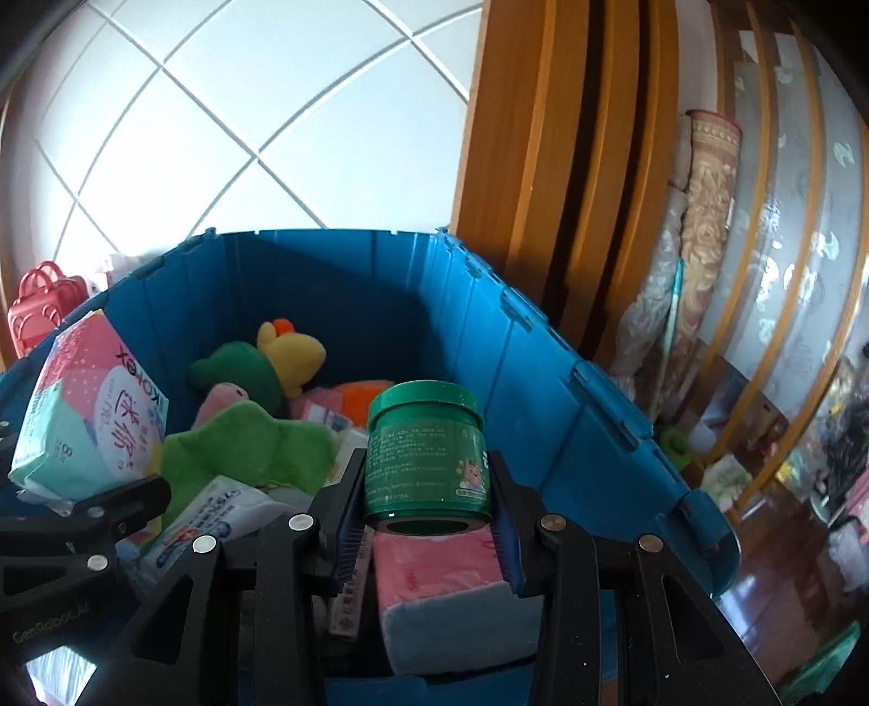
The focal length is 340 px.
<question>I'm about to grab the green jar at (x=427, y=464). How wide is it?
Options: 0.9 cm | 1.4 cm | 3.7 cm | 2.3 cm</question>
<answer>3.7 cm</answer>
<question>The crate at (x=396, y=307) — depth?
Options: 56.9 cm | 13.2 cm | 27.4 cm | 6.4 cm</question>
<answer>56.9 cm</answer>
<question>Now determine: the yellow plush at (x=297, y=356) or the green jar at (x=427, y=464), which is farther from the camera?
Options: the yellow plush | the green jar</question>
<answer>the yellow plush</answer>
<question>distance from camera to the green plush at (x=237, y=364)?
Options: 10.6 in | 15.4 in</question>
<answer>15.4 in</answer>
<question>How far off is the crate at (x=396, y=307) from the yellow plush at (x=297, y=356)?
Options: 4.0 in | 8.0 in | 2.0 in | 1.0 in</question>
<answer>8.0 in</answer>
